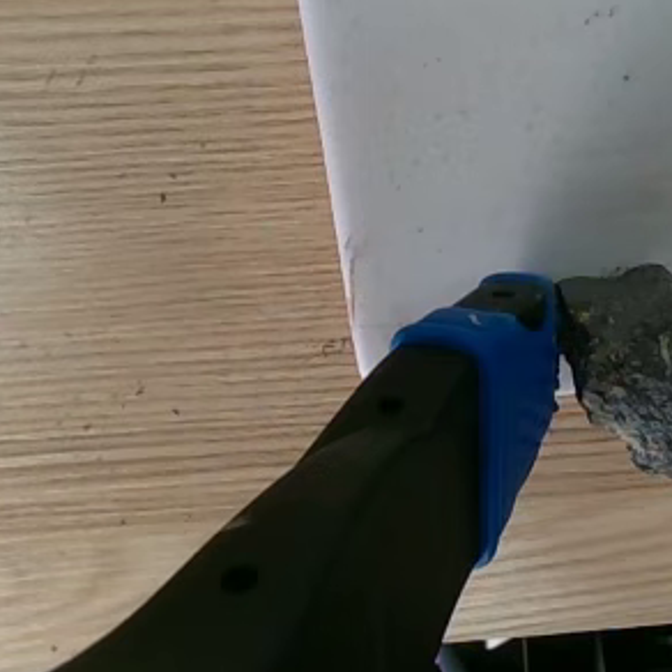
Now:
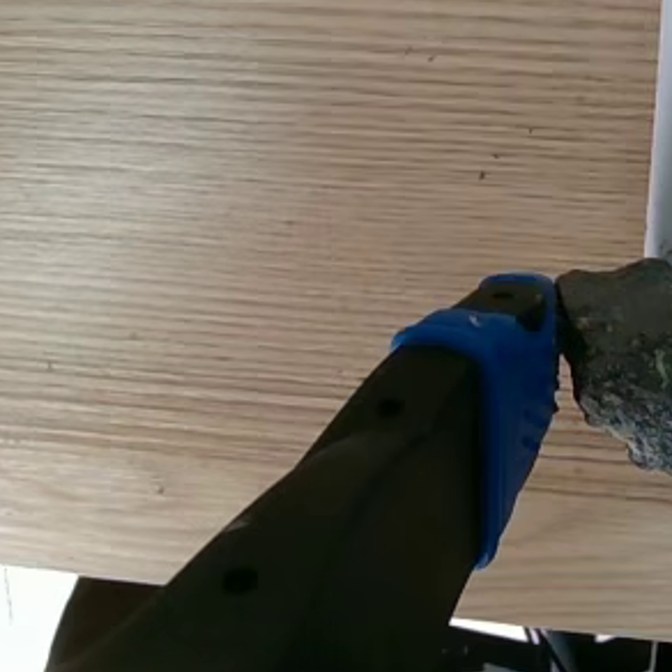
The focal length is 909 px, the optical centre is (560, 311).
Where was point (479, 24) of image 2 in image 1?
[123, 40]
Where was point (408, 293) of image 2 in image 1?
[114, 330]
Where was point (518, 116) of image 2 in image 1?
[188, 131]
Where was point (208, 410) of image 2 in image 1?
out of view
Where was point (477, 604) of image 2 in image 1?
hidden
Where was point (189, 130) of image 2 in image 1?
out of view
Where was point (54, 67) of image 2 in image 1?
out of view
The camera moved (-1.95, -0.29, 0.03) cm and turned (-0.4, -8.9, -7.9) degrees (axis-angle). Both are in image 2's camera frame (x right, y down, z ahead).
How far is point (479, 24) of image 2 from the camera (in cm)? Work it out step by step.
Same point in image 1: (123, 40)
Lens distortion: small
Corrected for the turn = (123, 40) rotated by (0.4, 8.9, 7.9) degrees = (323, 3)
Shift in x = 323 − 479 = -156 px
Pixels from centre = 323 − 560 = -237 px
Depth = (focal length × move right − pixels from centre × move ahead) / shift = (909 × (-1.95) − (-237) × 0.03) / (-156) = (-1772.55 − (-7.11)) / (-156) = -1765.44 / (-156) = 11.3 cm
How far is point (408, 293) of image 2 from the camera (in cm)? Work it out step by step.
Same point in image 1: (114, 330)
Lens distortion: small
Corrected for the turn = (114, 330) rotated by (0.4, 8.9, 7.9) degrees = (279, 274)
Shift in x = 279 − 408 = -129 px
Pixels from centre = 279 − 560 = -281 px
Depth = (focal length × move right − pixels from centre × move ahead) / shift = (909 × (-1.95) − (-281) × 0.03) / (-129) = (-1772.55 − (-8.43)) / (-129) = -1764.12 / (-129) = 13.7 cm
